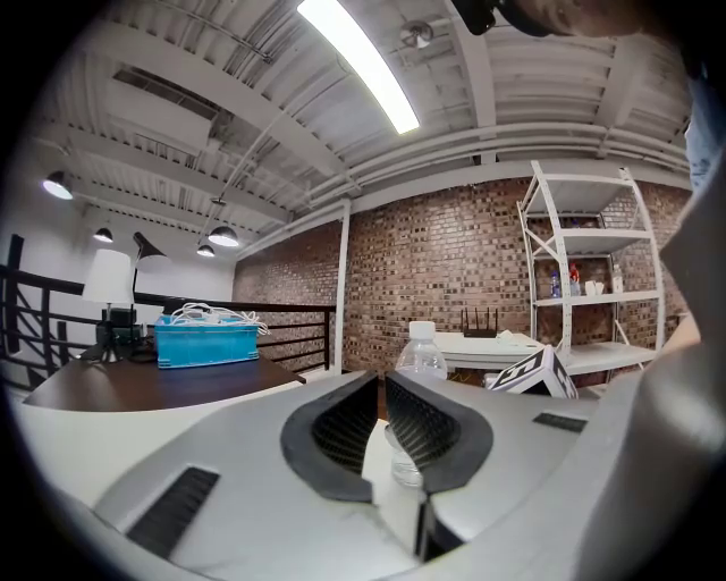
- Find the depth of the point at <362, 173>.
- 195.3 cm
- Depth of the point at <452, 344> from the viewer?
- 98.8 cm
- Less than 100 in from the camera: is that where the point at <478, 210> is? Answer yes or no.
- yes
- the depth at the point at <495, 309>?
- 137.8 cm
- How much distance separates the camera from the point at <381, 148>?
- 173.4 cm
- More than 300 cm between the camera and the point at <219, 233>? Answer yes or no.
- no
